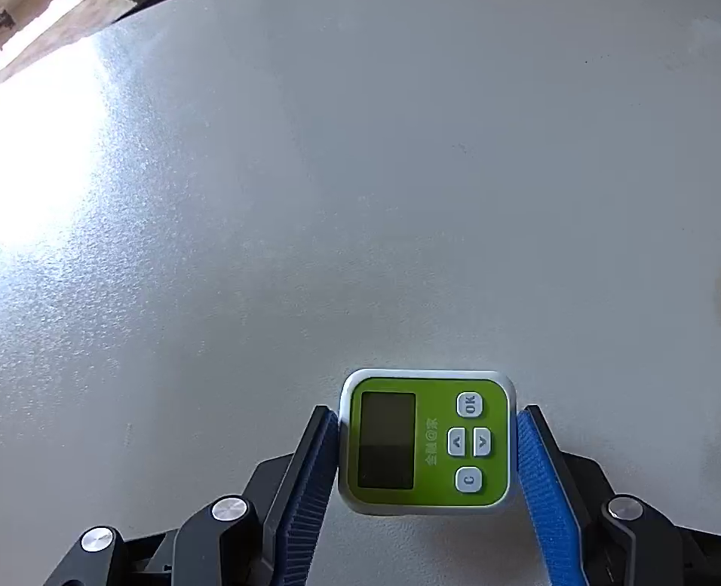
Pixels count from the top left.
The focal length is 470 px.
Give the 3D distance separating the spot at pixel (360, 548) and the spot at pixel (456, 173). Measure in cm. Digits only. 13.6
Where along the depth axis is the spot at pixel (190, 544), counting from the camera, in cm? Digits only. 6.8
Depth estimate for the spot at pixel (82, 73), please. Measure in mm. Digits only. 248
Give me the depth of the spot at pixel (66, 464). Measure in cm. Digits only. 14.0
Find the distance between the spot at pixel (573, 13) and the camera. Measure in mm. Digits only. 219
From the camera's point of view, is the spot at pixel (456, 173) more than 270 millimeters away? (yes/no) No
